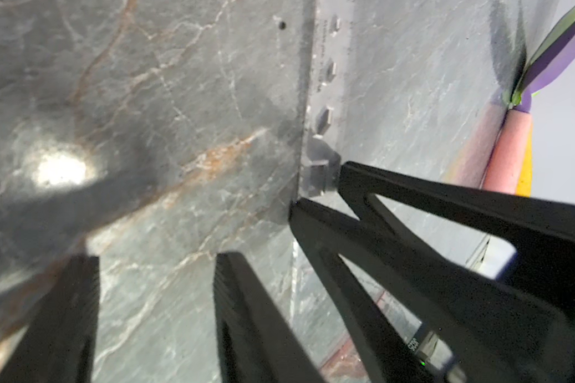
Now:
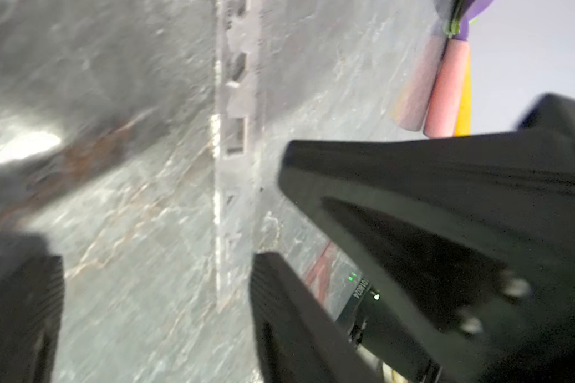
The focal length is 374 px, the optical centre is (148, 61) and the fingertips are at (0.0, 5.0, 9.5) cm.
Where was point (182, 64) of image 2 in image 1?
[293, 95]
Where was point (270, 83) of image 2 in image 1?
[352, 124]
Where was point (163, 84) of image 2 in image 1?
[277, 109]
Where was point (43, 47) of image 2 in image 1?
[210, 66]
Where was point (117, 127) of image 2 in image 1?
[242, 139]
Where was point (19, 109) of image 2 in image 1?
[187, 112]
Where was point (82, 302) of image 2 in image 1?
[192, 287]
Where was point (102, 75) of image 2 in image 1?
[240, 94]
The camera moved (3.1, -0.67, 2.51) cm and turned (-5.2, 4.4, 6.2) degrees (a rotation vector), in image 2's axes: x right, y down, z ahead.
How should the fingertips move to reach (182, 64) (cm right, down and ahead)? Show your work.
Same point in image 1: (293, 95)
Lens distortion: small
Corrected for the turn = (293, 95) rotated by (5.2, -4.4, -6.2) degrees = (262, 47)
Shift in x = 262 - 182 = 80 px
Pixels from centre = 262 - 148 = 114 px
Depth = (focal length * move right - pixels from centre * move ahead) / shift = (374 * 3.1 - 114 * 2.51) / 80 = (1159.4 - 286.14) / 80 = 873.26 / 80 = 10.9 cm
Right of the camera = (x - centre x) * depth / focal length = (182 - 148) * 10.9 / 374 = 1.0 cm
Down from the camera = (y - centre y) * depth / focal length = (64 - 61) * 10.9 / 374 = 0.1 cm
From the fingertips = (right, down, depth) - fingertips = (1.0, 0.1, 10.9) - (0.0, 5.0, 9.5) = (1.0, -4.9, 1.4) cm
Between the fingers? no
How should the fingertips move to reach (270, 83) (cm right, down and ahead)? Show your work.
Same point in image 1: (352, 124)
Lens distortion: small
Corrected for the turn = (352, 124) rotated by (5.2, -4.4, -6.2) degrees = (318, 68)
Shift in x = 318 - 270 = 48 px
Pixels from centre = 318 - 148 = 170 px
Depth = (focal length * move right - pixels from centre * move ahead) / shift = (374 * 3.1 - 170 * 2.51) / 48 = (1159.4 - 426.7) / 48 = 732.7 / 48 = 15.3 cm
Right of the camera = (x - centre x) * depth / focal length = (270 - 148) * 15.3 / 374 = 5.0 cm
Down from the camera = (y - centre y) * depth / focal length = (83 - 61) * 15.3 / 374 = 0.9 cm
From the fingertips = (right, down, depth) - fingertips = (5.0, 0.9, 15.3) - (0.0, 5.0, 9.5) = (5.0, -4.1, 5.8) cm
Between the fingers? no
